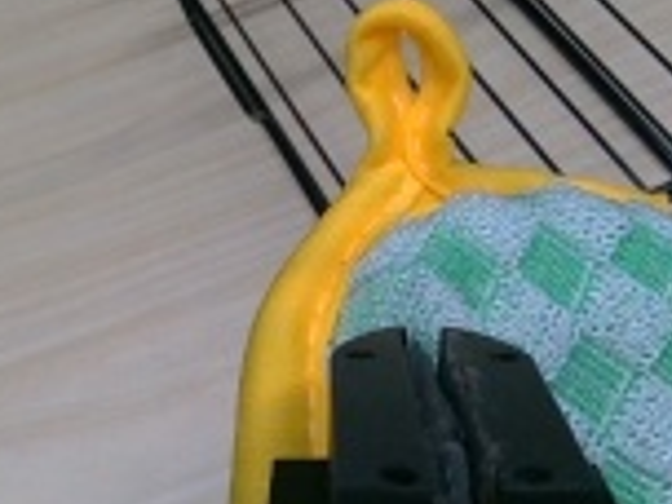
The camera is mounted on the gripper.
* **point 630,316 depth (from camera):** 0.129m.
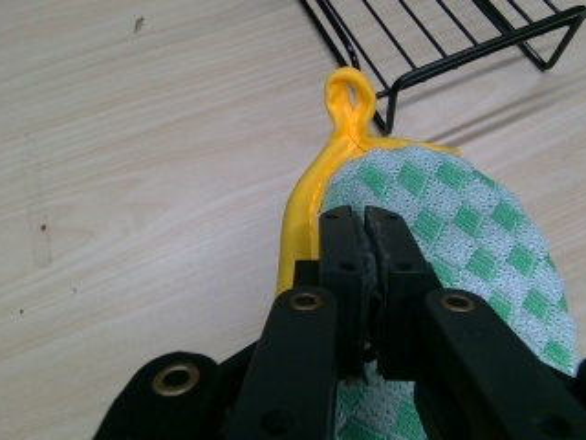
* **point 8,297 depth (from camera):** 0.209m.
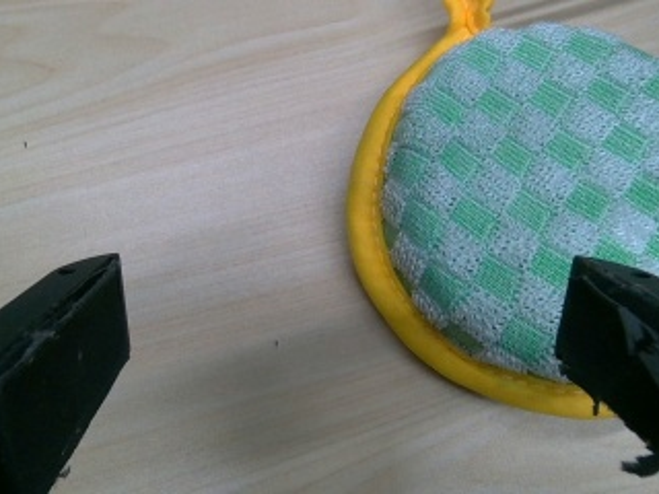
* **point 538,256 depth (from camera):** 0.119m.
